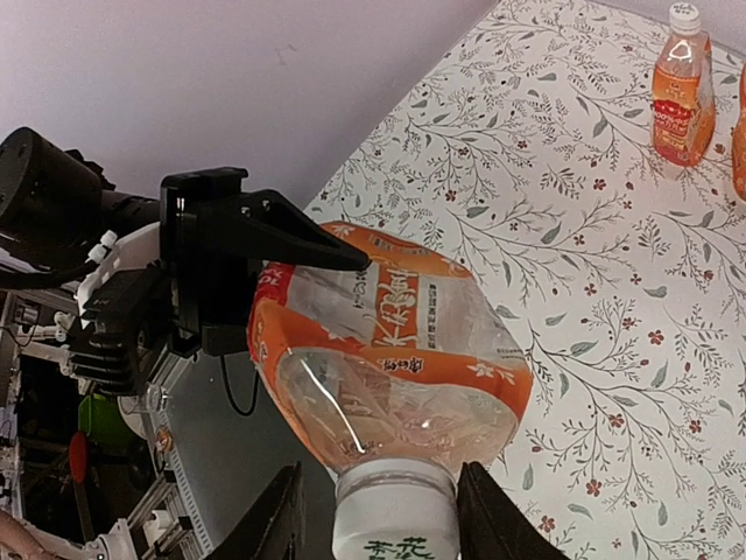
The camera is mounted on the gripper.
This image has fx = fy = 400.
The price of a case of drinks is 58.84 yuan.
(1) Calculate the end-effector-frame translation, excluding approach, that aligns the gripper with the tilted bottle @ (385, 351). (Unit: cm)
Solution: To center the tilted bottle @ (385, 351) on the tool axis, the gripper moves 0.3 centimetres right and 0.4 centimetres up.
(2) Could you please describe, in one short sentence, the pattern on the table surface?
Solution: It has thin branches with grey leaves and small reddish flowers on a white background.
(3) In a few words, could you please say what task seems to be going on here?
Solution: Handling a plastic drink container
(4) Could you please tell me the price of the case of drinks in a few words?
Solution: 58.84 yuan
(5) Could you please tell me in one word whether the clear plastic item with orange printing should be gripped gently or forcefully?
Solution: Gently
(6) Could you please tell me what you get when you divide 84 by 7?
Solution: Dividing 84 by 7 gives 12.
